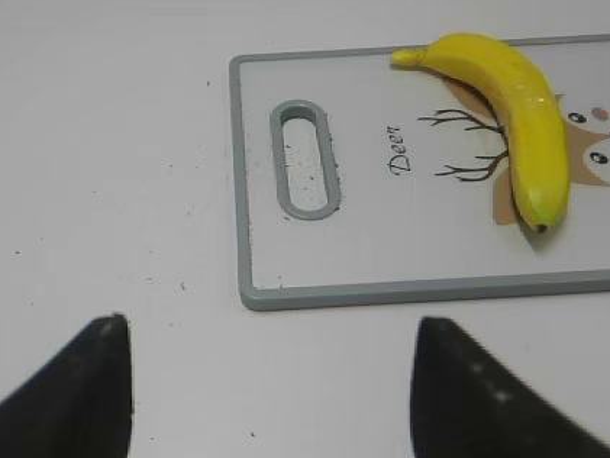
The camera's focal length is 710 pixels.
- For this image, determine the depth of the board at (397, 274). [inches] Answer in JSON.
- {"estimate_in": 17.1}
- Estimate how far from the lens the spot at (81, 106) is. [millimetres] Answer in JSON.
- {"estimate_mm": 524}
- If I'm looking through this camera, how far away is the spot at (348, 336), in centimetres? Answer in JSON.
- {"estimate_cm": 41.0}
